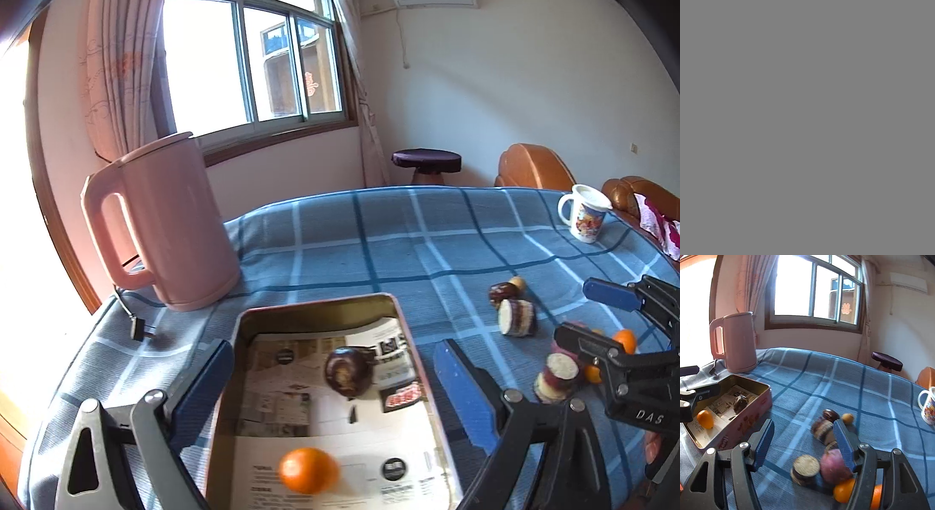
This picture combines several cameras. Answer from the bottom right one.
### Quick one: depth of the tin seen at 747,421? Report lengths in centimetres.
19.3 centimetres

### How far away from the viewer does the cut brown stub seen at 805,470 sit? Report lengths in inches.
4.7 inches

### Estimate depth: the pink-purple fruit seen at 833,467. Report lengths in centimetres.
11.5 centimetres

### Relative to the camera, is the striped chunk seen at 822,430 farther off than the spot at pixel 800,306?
No

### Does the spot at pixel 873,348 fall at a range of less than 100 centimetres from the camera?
No

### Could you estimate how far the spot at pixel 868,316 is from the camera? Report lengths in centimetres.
183.4 centimetres

